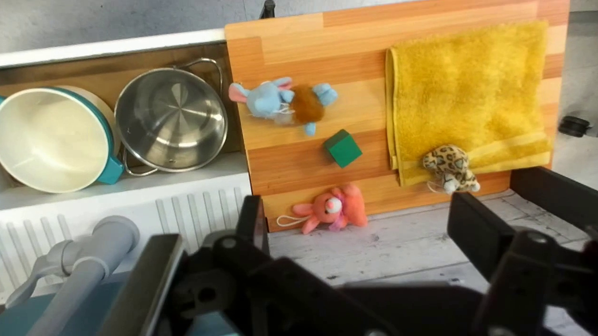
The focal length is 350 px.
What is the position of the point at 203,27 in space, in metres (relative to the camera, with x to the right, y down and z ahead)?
(-0.236, -0.351, 0.867)

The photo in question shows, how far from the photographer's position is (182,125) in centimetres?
45.1

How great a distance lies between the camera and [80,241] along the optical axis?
14.52 inches

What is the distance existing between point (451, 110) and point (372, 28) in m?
0.128

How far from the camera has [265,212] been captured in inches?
16.79

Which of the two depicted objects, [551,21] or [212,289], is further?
[551,21]

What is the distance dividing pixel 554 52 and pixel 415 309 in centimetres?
45.5

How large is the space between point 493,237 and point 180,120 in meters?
0.405

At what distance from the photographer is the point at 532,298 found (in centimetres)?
7.8

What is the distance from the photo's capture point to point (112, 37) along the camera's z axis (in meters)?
0.851

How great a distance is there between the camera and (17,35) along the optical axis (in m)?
0.826

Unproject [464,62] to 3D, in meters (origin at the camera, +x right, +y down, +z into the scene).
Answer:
(0.182, -0.117, 0.384)

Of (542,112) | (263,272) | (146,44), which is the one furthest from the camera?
(542,112)

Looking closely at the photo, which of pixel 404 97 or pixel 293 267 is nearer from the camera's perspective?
pixel 293 267

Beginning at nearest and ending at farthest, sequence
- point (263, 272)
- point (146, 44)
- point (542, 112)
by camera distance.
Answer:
1. point (263, 272)
2. point (146, 44)
3. point (542, 112)

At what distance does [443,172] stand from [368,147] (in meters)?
0.089

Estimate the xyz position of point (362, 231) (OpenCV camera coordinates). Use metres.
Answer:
(0.076, 0.076, 0.415)

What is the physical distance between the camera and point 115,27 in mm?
846

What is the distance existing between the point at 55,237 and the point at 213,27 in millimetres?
639

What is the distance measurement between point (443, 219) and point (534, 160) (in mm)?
121

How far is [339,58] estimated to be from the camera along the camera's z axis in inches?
15.02

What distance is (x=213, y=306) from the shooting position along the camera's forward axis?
0.099 m

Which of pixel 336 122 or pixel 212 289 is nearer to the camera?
pixel 212 289
